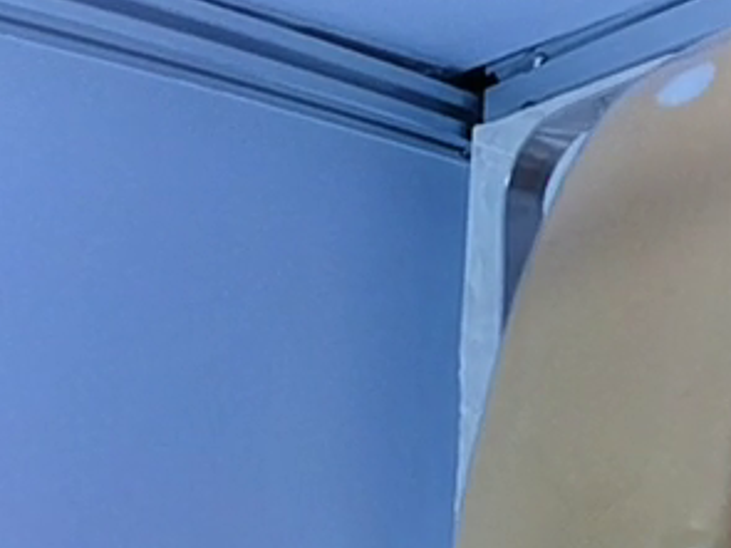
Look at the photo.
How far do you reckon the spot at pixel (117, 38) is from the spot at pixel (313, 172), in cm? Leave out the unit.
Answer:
11.8
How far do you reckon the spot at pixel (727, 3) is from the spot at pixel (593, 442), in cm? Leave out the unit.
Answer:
30.1
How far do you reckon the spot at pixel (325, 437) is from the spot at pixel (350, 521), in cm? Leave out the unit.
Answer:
4.3
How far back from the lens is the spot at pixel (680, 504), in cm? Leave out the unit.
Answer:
6.3
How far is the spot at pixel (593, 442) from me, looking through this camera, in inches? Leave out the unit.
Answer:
2.8
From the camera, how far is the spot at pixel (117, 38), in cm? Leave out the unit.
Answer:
38.3
